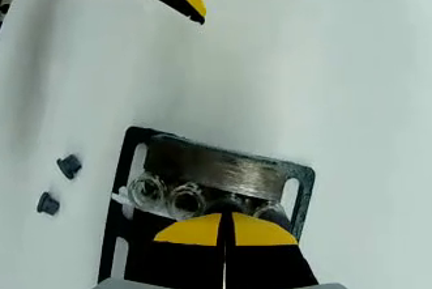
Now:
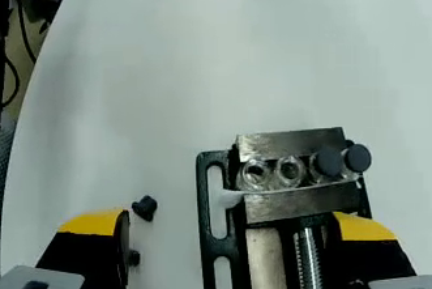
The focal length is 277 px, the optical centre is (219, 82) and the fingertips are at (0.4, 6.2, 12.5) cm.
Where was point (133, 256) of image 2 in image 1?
[53, 204]
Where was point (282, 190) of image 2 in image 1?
[167, 216]
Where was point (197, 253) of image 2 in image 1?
[103, 224]
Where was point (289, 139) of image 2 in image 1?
[211, 161]
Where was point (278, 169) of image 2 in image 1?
[174, 196]
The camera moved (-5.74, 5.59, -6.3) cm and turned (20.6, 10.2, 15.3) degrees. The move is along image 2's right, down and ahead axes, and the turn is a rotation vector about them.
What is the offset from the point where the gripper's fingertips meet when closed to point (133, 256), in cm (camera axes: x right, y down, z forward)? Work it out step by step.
In image 1: (53, 204)
Lens distortion: too large to triangulate
Depth by eye ~ 16.3 cm
Right of the camera ~ -6.1 cm
Down from the camera ~ 12.5 cm
From the fingertips = (right, down, depth) - fingertips = (-6.1, 12.5, 16.3) - (0.4, 6.2, 12.5) = (-6.5, 6.3, 3.8) cm
Would the fingertips close on that exact spot? no
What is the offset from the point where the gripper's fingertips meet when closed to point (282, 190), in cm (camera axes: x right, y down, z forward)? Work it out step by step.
In image 1: (167, 216)
Lens distortion: noticeable, but triangulation still works here
With the camera's turn undone = (167, 216) rotated by (-20.6, -10.2, -15.3) degrees = (157, 406)
Disparity in y = 406 - 190 = 216 px
Pixels from centre = 406 - 82 = 324 px
Depth = (focal length * move down - pixels from centre * move ahead) / disparity = (277 * 5.59 - 324 * (-6.3)) / 216 = (1548.43 - (-2041.2)) / 216 = 3589.63 / 216 = 16.6 cm
Right of the camera ~ 4.1 cm
Down from the camera ~ 7.0 cm
From the fingertips = (right, down, depth) - fingertips = (4.1, 7.0, 16.6) - (0.4, 6.2, 12.5) = (3.7, 0.8, 4.1) cm
Would the fingertips close on that exact spot? no
